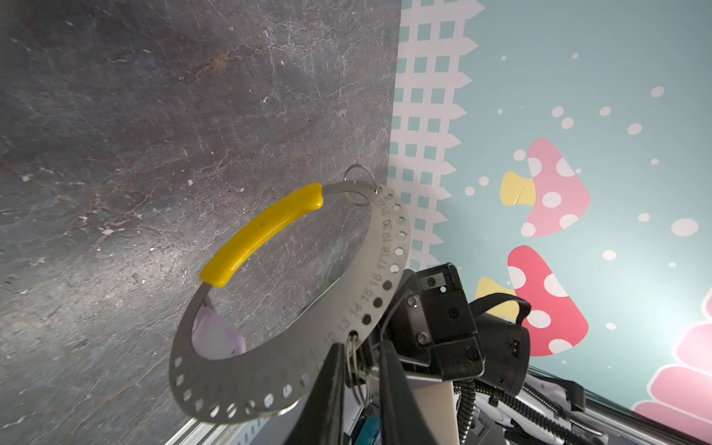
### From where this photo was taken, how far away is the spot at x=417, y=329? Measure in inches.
6.2 in

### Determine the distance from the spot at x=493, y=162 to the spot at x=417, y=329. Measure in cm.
51.0 cm

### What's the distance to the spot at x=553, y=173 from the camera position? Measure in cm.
51.1 cm

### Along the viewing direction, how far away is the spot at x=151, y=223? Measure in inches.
7.9 in

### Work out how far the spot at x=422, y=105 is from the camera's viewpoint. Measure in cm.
59.7 cm

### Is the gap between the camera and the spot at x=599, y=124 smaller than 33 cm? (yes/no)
No

